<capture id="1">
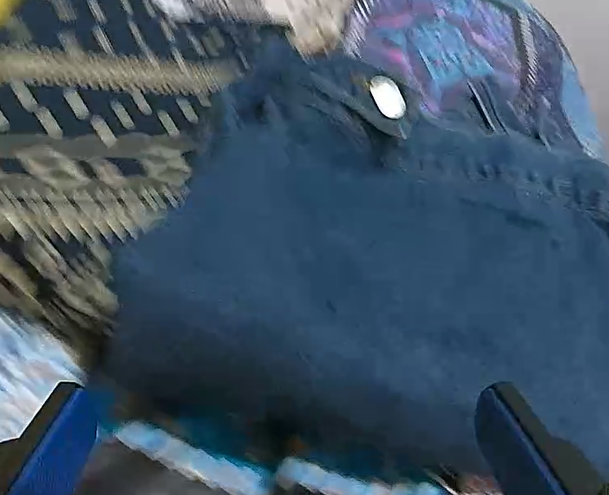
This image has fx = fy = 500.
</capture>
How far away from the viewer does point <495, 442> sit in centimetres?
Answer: 9.6 centimetres
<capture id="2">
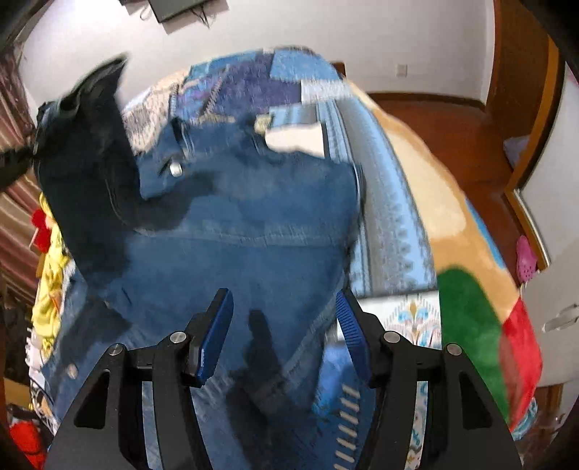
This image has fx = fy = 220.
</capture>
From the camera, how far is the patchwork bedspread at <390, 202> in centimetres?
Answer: 19.1 centimetres
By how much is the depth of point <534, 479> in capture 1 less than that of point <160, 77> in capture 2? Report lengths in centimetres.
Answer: 96.1 centimetres
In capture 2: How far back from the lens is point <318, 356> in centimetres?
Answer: 13.6 centimetres
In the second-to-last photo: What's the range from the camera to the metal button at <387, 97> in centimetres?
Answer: 24.4 centimetres
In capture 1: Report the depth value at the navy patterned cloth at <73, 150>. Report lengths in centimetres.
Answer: 20.4 centimetres
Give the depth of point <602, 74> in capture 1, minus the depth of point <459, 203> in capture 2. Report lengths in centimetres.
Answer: 126.7 centimetres
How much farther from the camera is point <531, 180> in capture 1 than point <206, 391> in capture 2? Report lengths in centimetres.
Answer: 18.1 centimetres
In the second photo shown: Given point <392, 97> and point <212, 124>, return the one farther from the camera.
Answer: Point <392, 97>
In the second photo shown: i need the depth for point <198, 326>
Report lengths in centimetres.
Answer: 8.2 centimetres
